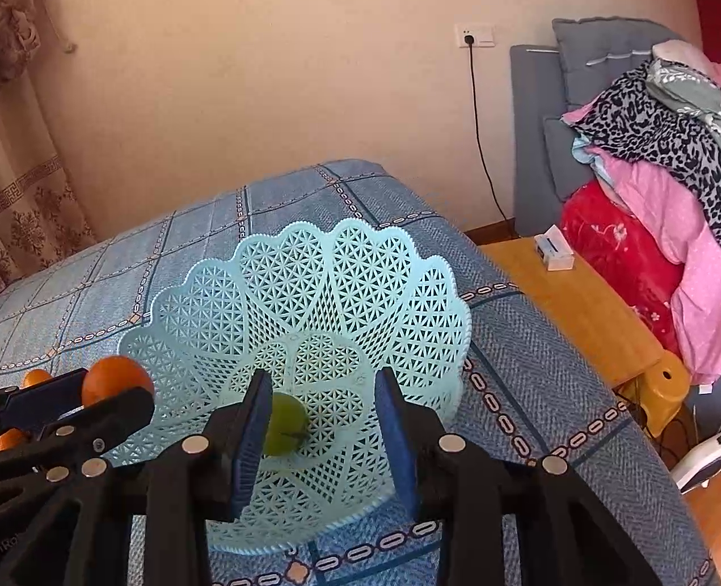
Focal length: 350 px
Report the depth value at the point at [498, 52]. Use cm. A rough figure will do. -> 106cm
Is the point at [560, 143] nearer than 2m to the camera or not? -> yes
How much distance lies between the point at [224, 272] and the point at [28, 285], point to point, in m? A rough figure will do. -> 0.51m
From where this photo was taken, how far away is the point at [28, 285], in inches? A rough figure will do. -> 16in
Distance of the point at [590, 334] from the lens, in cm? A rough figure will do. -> 73cm
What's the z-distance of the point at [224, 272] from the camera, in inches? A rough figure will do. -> 10in
